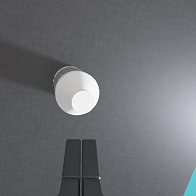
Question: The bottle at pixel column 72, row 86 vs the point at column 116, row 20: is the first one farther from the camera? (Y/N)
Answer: N.

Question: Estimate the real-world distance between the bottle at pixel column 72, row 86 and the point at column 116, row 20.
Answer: Just about 0.204 m.

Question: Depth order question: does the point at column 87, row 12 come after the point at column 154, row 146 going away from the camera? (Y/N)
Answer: N.

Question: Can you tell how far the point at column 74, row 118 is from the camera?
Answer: Depth: 0.411 m.

